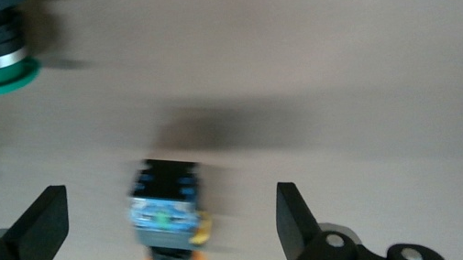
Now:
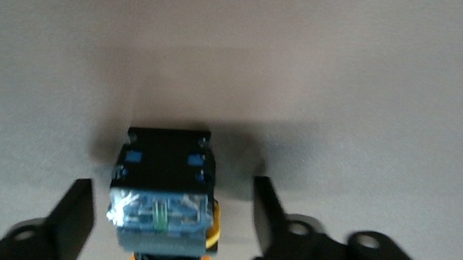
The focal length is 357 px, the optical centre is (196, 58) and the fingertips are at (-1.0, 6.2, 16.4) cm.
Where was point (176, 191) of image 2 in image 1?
[172, 200]
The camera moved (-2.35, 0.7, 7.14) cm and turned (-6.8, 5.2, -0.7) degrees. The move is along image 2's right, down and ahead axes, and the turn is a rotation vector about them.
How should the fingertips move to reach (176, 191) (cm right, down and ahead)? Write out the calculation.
Same point in image 1: (172, 200)
Lens distortion: small
Without the rotation = (172, 200) rotated by (6.8, -5.2, 0.7) degrees = (139, 154)
Parallax in x = 139 − 176 = -37 px
Pixels from centre = 139 − 196 = -57 px
Depth = (focal length × move right − pixels from centre × move ahead) ÷ parallax = (357 × (-2.35) − (-57) × 7.14) ÷ (-37) = (-838.95 − (-406.98)) ÷ (-37) = -431.97 ÷ (-37) = 11.7 cm
Right of the camera = (x − centre x) × depth ÷ focal length = (176 − 196) × 11.7 ÷ 357 = -0.7 cm
Down from the camera = (y − centre y) × depth ÷ focal length = (191 − 58) × 11.7 ÷ 357 = 4.4 cm
From the fingertips = (right, down, depth) − fingertips = (-0.7, 4.4, 11.7) − (-1.0, 6.2, 16.4) = (0.3, -1.8, -4.7) cm
Between the fingers? no
